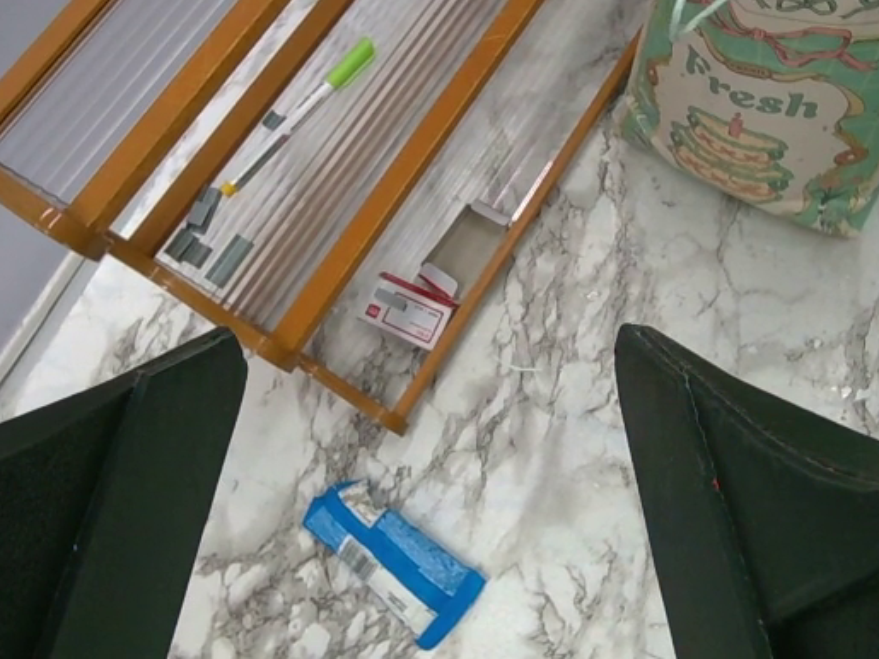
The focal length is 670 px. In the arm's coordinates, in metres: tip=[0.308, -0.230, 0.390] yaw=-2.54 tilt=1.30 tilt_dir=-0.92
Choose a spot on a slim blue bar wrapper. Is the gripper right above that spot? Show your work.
Slim blue bar wrapper: pixel (413, 574)
Spot straight below the gripper: (539, 490)
Error right in the picture ≈ -0.088 m
Error up in the picture ≈ -0.055 m
Picture right, in the arm's axes = (cos(yaw), sin(yaw)) = (cos(-2.54), sin(-2.54)) = (-0.824, -0.566)
Picture up, in the arm's axes = (-sin(yaw), cos(yaw)) = (0.566, -0.824)
Move = error right · picture right + error up · picture up = -0.088 · (-0.824, -0.566) + (-0.055) · (0.566, -0.824) = (0.041, 0.095) m
New position = tip + move = (0.308, -0.230) + (0.041, 0.095) = (0.349, -0.135) m
Distance to move = √(0.041² + 0.095²) = 0.103 m
Lined up (within 0.02 m)? 0.103 ≥ 0.02, so no
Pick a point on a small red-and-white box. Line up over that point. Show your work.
Small red-and-white box: pixel (413, 313)
Spot straight below the gripper: (539, 490)
Error right in the picture ≈ -0.089 m
Error up in the picture ≈ 0.132 m
Picture right, in the arm's axes = (cos(yaw), sin(yaw)) = (cos(-2.54), sin(-2.54)) = (-0.824, -0.566)
Picture up, in the arm's axes = (-sin(yaw), cos(yaw)) = (0.566, -0.824)
Move = error right · picture right + error up · picture up = -0.089 · (-0.824, -0.566) + 0.132 · (0.566, -0.824) = (0.148, -0.058) m
New position = tip + move = (0.308, -0.230) + (0.148, -0.058) = (0.456, -0.288) m
Distance to move = √(0.148² + (-0.058)²) = 0.159 m
Lined up before moving (within 0.02 m)? 0.159 ≥ 0.02, so no
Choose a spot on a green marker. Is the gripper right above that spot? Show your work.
Green marker: pixel (360, 53)
Spot straight below the gripper: (539, 490)
Error right in the picture ≈ -0.093 m
Error up in the picture ≈ 0.265 m
Picture right, in the arm's axes = (cos(yaw), sin(yaw)) = (cos(-2.54), sin(-2.54)) = (-0.824, -0.566)
Picture up, in the arm's axes = (-sin(yaw), cos(yaw)) = (0.566, -0.824)
Move = error right · picture right + error up · picture up = -0.093 · (-0.824, -0.566) + 0.265 · (0.566, -0.824) = (0.227, -0.166) m
New position = tip + move = (0.308, -0.230) + (0.227, -0.166) = (0.535, -0.396) m
Distance to move = √(0.227² + (-0.166)²) = 0.281 m
Lined up (within 0.02 m)? 0.281 ≥ 0.02, so no
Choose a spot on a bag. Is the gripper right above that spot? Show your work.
Bag: pixel (797, 82)
Spot straight below the gripper: (539, 490)
Error right in the picture ≈ 0.158 m
Error up in the picture ≈ 0.179 m
Picture right, in the arm's axes = (cos(yaw), sin(yaw)) = (cos(-2.54), sin(-2.54)) = (-0.824, -0.566)
Picture up, in the arm's axes = (-sin(yaw), cos(yaw)) = (0.566, -0.824)
Move = error right · picture right + error up · picture up = 0.158 · (-0.824, -0.566) + 0.179 · (0.566, -0.824) = (-0.029, -0.237) m
New position = tip + move = (0.308, -0.230) + (-0.029, -0.237) = (0.279, -0.467) m
Distance to move = √((-0.029)² + (-0.237)²) = 0.239 m
Lined up (within 0.02 m)? 0.239 ≥ 0.02, so no
